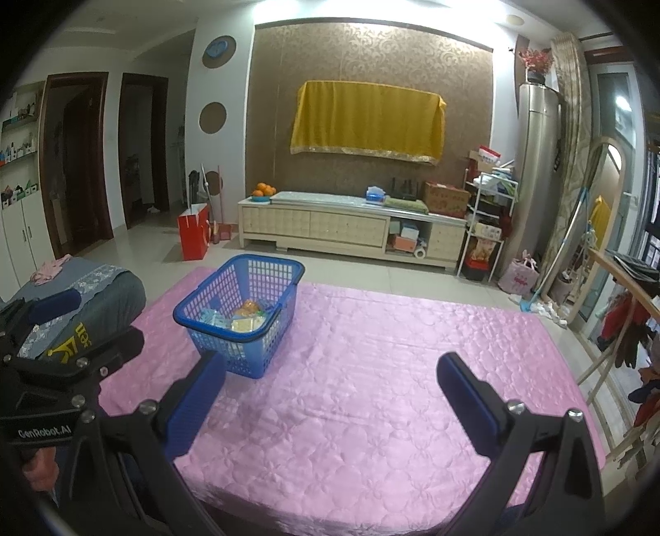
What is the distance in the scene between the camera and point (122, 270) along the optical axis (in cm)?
71.0

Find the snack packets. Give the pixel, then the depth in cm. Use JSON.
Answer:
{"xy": [243, 320], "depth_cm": 45.0}

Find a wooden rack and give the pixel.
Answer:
(603,377)

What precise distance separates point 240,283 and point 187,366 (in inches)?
9.18

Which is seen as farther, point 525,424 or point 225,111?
point 225,111

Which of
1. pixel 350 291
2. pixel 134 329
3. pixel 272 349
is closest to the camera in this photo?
pixel 134 329

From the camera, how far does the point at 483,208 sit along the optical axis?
147.0cm

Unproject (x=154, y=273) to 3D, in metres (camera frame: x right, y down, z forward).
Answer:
(-1.276, -0.049, 1.504)

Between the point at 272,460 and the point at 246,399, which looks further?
the point at 246,399

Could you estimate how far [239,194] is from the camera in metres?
2.061

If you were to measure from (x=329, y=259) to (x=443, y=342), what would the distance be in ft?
4.461

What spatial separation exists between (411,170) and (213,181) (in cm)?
169.2

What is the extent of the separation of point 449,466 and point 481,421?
332 millimetres

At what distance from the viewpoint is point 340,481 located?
0.859 feet

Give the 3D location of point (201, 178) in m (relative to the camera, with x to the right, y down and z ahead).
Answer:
(-1.169, -0.920, 1.931)

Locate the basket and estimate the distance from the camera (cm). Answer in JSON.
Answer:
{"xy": [194, 307], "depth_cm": 41.2}

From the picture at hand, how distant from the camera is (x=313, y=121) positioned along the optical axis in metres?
1.619

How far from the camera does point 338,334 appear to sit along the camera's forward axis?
53.6cm

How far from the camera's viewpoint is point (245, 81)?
151.9 centimetres

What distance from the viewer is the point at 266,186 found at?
178.5 centimetres
